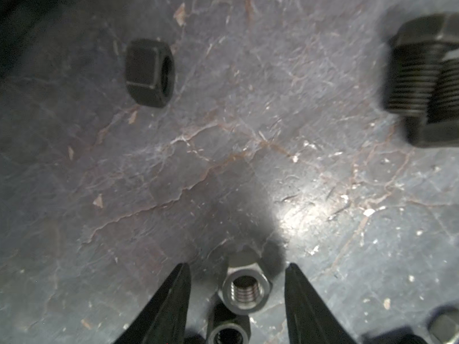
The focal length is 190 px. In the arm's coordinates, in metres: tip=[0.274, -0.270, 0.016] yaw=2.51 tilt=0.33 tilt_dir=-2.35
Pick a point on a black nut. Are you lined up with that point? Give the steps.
Black nut: at (228, 332)
Spot straight below the gripper: (233, 266)
Offset right in the image ~ -0.003 m
Offset up in the image ~ 0.006 m, after correcting for the viewing angle (in raw pixels, the point is below the landing spot)
Image right, in the arm's axes = (cos(yaw), sin(yaw)) = (cos(2.51), sin(2.51)) = (-0.807, 0.590)
Image up, in the arm's axes = (-sin(yaw), cos(yaw)) = (-0.590, -0.807)
Move = offset right * image right + offset up * image up = -0.003 * (-0.807, 0.590) + 0.006 * (-0.590, -0.807) = (-0.001, -0.007) m
New position = tip + move = (0.274, -0.270) + (-0.001, -0.007) = (0.273, -0.277) m
Length of the move = sqrt((-0.001)**2 + (-0.007)**2) = 0.007 m
Lined up (within 0.02 m)? 0.007 < 0.02, so yes
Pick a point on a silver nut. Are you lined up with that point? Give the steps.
Silver nut: at (245, 290)
Spot straight below the gripper: (233, 266)
Offset right in the image ~ 0.006 m
Offset up in the image ~ -0.008 m
Image right, in the arm's axes = (cos(yaw), sin(yaw)) = (cos(2.51), sin(2.51)) = (-0.807, 0.590)
Image up, in the arm's axes = (-sin(yaw), cos(yaw)) = (-0.590, -0.807)
Move = offset right * image right + offset up * image up = 0.006 * (-0.807, 0.590) + (-0.008) * (-0.590, -0.807) = (0.000, 0.010) m
New position = tip + move = (0.274, -0.270) + (0.000, 0.010) = (0.274, -0.260) m
Length of the move = sqrt(0.000**2 + 0.010**2) = 0.010 m
Lined up (within 0.02 m)? 0.010 < 0.02, so yes
